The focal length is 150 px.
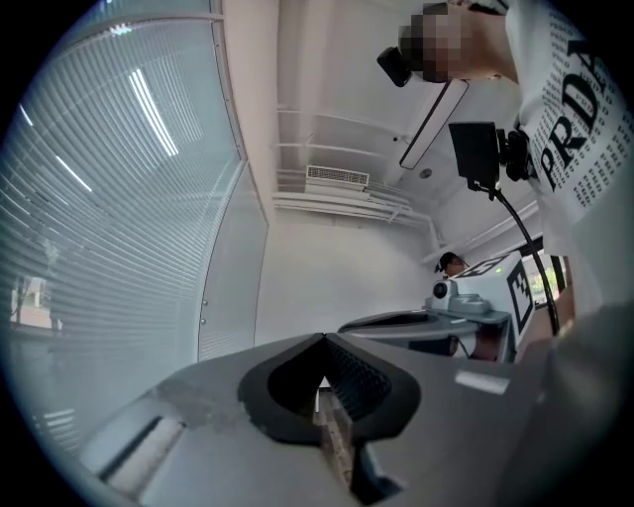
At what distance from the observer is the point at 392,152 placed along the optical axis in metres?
1.635

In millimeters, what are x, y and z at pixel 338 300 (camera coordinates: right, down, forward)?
(253, 603, 1904)

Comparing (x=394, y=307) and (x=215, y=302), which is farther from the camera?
(x=394, y=307)

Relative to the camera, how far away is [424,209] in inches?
92.24

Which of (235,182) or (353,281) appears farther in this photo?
(353,281)

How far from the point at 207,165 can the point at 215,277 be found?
64.4 centimetres

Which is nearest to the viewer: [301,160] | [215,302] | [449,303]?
[449,303]

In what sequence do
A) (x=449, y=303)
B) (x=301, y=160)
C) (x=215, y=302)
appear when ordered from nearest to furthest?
(x=449, y=303), (x=215, y=302), (x=301, y=160)

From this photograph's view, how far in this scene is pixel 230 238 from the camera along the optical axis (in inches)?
39.23

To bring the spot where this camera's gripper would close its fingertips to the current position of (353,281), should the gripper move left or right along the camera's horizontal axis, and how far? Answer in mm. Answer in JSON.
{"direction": "right", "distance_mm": 464}

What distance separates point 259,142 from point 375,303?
233.0cm

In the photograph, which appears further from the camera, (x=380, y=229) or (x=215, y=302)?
(x=380, y=229)

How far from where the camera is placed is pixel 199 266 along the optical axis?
0.652 m

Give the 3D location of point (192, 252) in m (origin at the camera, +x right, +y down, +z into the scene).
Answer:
(-0.600, -0.013, 0.586)

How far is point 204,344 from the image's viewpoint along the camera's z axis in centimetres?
65.0

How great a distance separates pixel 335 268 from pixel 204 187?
1.710 m

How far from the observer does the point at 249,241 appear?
54.06 inches

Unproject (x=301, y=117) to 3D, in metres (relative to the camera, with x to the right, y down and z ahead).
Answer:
(-0.191, -1.514, 1.292)

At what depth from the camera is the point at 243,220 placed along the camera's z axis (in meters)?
1.195

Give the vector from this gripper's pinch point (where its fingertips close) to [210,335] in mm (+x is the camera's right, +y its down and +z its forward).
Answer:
(-661, 432, 609)

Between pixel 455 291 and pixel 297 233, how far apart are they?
6.667 ft

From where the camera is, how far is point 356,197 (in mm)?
1940

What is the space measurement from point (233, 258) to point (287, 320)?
1051 millimetres

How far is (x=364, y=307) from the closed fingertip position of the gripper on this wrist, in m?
2.040

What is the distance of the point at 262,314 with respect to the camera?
66.07 inches

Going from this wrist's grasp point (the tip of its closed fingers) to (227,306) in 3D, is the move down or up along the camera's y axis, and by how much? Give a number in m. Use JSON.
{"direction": "down", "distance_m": 0.331}

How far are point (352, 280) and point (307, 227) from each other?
3.243 ft
